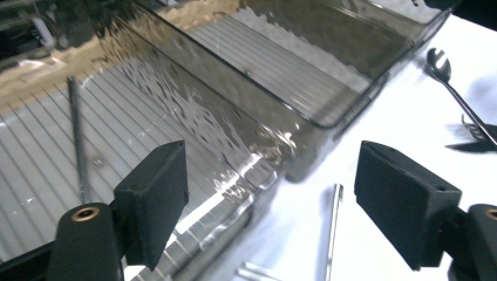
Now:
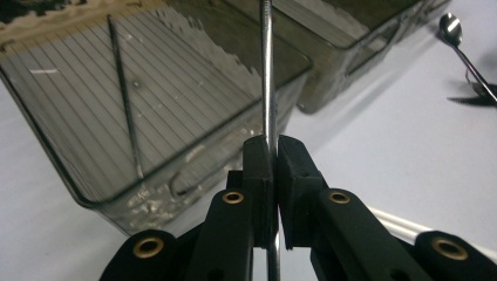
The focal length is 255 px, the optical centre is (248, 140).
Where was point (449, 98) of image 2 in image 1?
[447, 146]
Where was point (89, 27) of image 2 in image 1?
[45, 90]
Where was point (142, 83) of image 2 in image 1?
[105, 160]
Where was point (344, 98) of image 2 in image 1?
[333, 157]
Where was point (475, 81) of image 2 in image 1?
[471, 122]
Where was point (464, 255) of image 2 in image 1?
on the gripper
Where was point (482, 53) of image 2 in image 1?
[474, 88]
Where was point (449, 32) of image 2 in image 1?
[438, 68]
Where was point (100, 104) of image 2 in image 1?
[52, 191]
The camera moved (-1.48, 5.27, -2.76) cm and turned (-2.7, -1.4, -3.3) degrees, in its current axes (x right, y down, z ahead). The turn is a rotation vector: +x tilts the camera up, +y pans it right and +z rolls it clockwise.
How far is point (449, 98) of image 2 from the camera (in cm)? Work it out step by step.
Same point in image 1: (447, 146)
Lens distortion: small
Corrected for the turn = (447, 146) rotated by (2.7, 1.4, 3.3) degrees = (457, 146)
Parallax in y = 146 - 98 = 48 px
Pixels from centre = 146 - 140 = 6 px
Depth = (focal length * move down - pixels from centre * move ahead) / parallax = (255 * 5.27 - 6 * (-2.76)) / 48 = (1343.85 - (-16.56)) / 48 = 1360.41 / 48 = 28.3 cm
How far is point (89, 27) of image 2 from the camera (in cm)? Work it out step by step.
Same point in image 1: (45, 90)
Lens distortion: small
Corrected for the turn = (45, 90) rotated by (2.7, 1.4, 3.3) degrees = (56, 67)
Parallax in y = 67 - 27 = 40 px
Pixels from centre = 67 - 140 = -73 px
Depth = (focal length * move down - pixels from centre * move ahead) / parallax = (255 * 5.27 - (-73) * (-2.76)) / 40 = (1343.85 - 201.48) / 40 = 1142.37 / 40 = 28.6 cm
